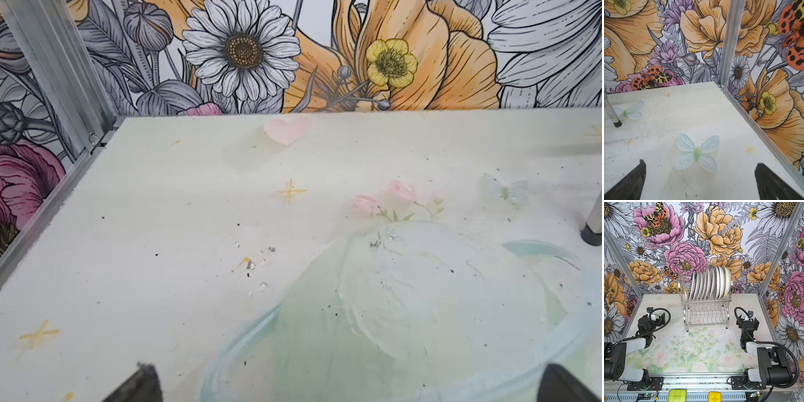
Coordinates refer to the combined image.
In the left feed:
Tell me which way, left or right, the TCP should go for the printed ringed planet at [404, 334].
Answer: right
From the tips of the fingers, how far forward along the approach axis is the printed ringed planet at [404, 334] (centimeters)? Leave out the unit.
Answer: 11.7
